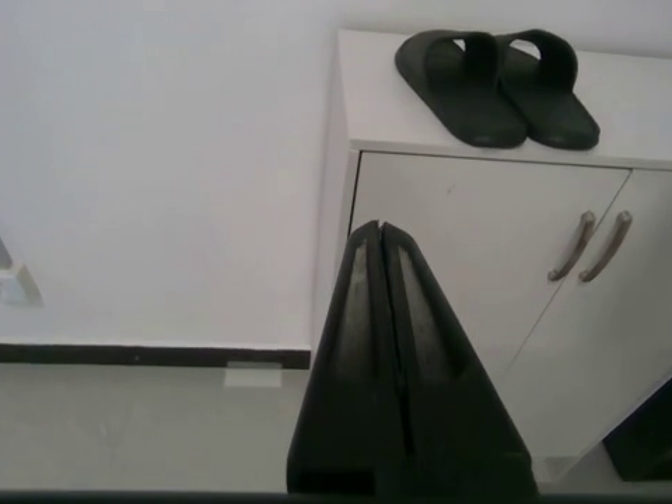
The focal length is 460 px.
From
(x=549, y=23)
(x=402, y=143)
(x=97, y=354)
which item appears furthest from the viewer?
(x=97, y=354)

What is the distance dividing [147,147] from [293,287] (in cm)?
39.1

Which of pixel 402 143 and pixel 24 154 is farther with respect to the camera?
pixel 24 154

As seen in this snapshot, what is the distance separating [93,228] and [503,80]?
2.370ft

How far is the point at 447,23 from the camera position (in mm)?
638

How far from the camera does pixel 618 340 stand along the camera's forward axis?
24.89 inches

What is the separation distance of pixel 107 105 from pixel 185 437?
0.702 m

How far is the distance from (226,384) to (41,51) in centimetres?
76.1

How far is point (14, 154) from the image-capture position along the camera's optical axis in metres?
0.730

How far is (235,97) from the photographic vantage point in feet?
2.267

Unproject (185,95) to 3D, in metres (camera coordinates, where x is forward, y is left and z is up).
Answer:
(0.685, 0.226, 0.234)

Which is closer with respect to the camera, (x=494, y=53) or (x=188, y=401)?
(x=494, y=53)

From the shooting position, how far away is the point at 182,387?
1.069m

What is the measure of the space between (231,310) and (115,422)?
36.1 cm

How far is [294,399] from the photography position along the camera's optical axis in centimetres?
108.3

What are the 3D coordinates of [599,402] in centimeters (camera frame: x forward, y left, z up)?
(75.3, -44.4, -25.4)

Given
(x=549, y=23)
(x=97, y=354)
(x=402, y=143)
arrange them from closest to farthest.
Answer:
(x=402, y=143)
(x=549, y=23)
(x=97, y=354)

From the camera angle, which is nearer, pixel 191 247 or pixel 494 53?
pixel 494 53

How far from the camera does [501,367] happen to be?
0.670 metres

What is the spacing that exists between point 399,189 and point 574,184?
0.178 m

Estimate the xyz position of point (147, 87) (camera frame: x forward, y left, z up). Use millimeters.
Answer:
(674, 278, 243)

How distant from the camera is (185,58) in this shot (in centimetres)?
65.3

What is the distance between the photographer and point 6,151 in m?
0.725
